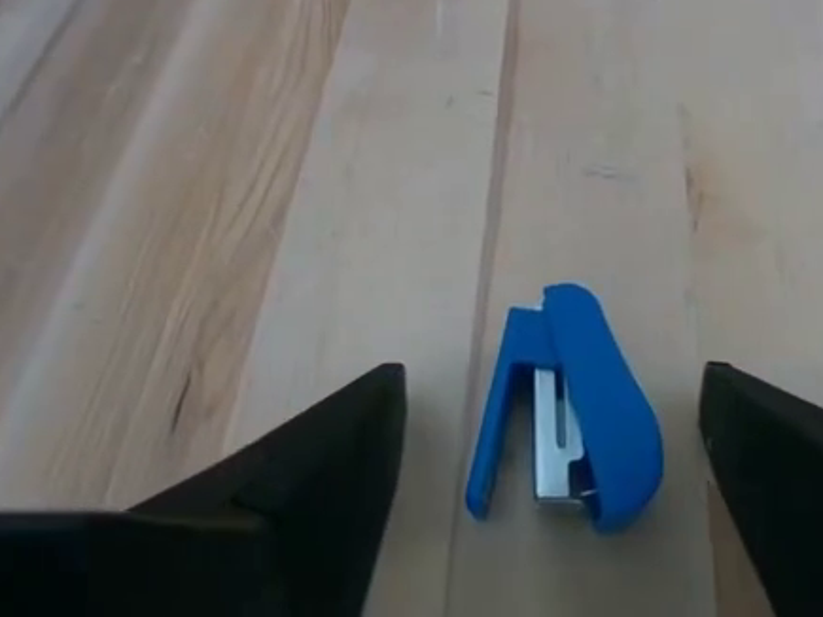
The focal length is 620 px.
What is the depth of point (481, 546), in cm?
10.2
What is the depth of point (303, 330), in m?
0.121
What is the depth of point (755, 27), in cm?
15.9
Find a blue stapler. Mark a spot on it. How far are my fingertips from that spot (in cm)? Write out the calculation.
Where the fingertips would meet: at (558, 389), depth ≈ 11.0 cm
Blue stapler: at (562, 362), depth ≈ 9.9 cm
Ahead = object depth − fingertip depth = 9.9 − 11.0 = -1.1 cm
Right of the fingertips ≈ 0.0 cm
Down from the fingertips ≈ -0.6 cm
Distance = √(ahead² + right² + down²) = √((-1.1)² + 0.0² + (-0.6)²) = 1.3 cm
